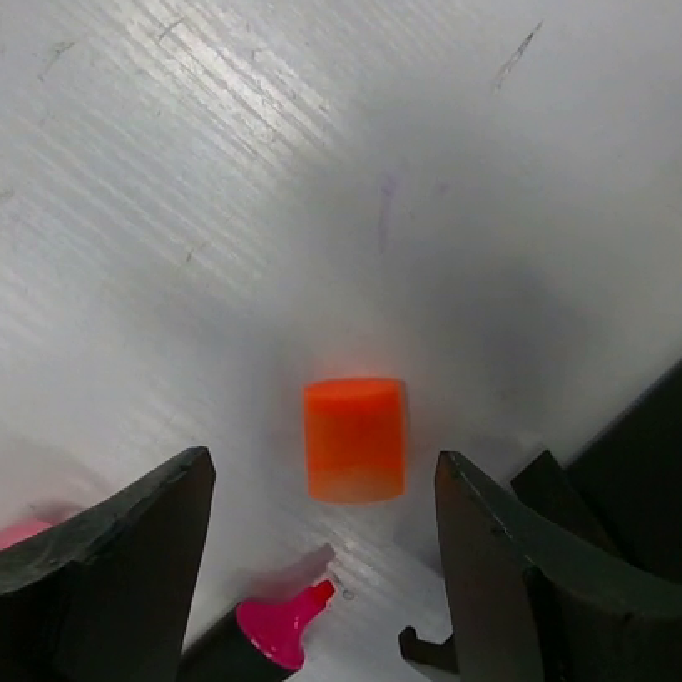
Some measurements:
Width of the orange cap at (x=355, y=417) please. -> 26 mm
